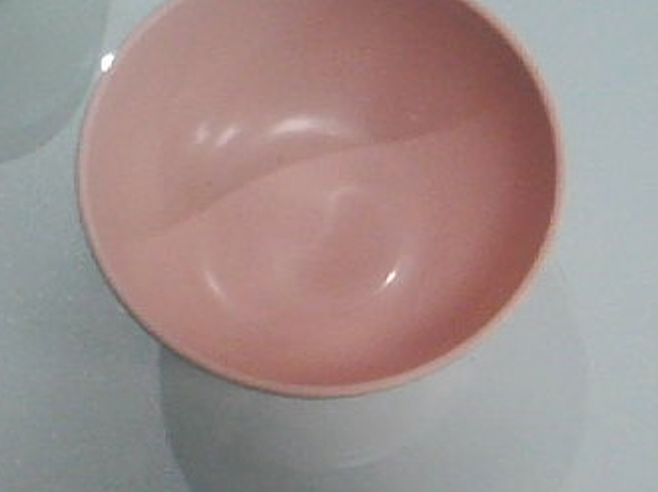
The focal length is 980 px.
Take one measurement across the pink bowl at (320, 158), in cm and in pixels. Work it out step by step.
Real size: about 13.4 cm
Opposite edges: (78, 175), (559, 175)
Apparent size = 559 - 78 = 481 px
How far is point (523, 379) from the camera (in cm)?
31.4
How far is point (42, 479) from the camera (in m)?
0.31
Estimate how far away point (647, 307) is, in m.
0.32
